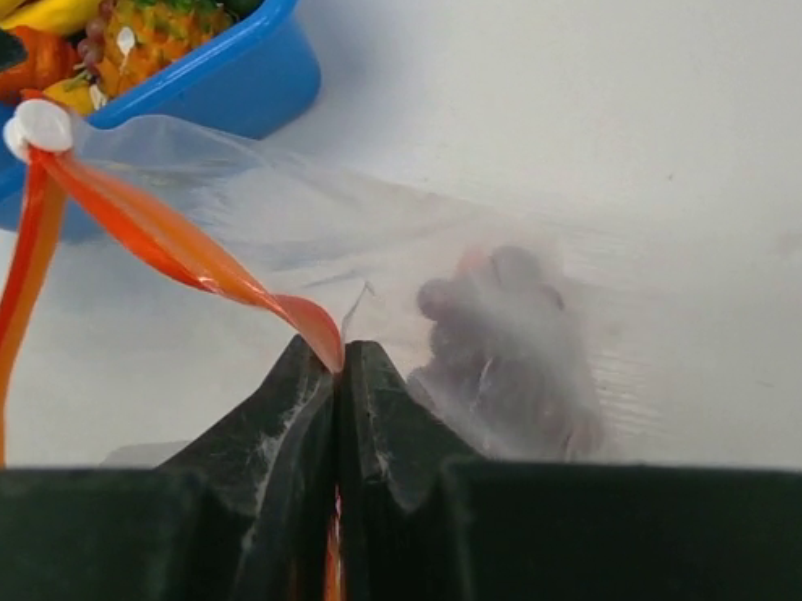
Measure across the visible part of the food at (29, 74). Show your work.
Actual size ≈ 6.3 cm
Edges: (15, 103), (51, 34)
Size in pixels = √((51 − 15)² + (103 − 34)²) = 78 px
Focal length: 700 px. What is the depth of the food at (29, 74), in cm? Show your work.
Distance = focal length × actual size / size in pixels = 700 × 6.3 / 78 = 56.5 cm
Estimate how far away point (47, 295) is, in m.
0.55
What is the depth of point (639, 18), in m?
0.45
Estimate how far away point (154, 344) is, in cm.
50.3
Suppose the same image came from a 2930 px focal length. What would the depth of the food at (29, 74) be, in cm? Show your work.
Distance = focal length × actual size / size in pixels = 2930 × 6.3 / 78 = 236.7 cm
